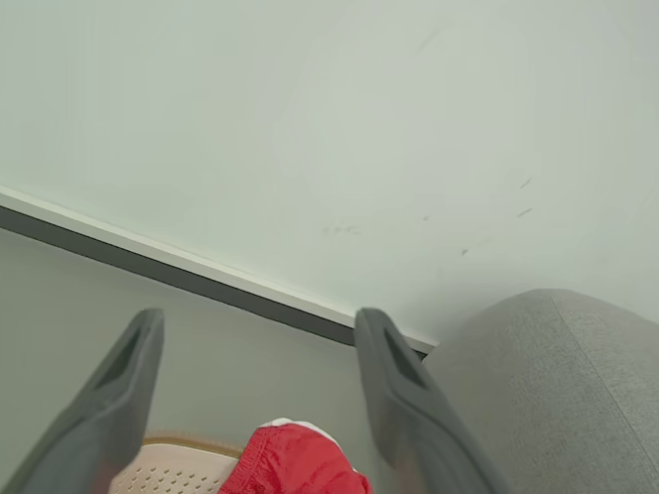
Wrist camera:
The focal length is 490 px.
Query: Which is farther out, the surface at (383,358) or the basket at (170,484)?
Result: the basket at (170,484)
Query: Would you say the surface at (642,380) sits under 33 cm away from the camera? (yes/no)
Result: no
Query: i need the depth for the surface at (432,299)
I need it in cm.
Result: about 81 cm
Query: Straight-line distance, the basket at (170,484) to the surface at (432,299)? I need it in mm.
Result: about 521 mm
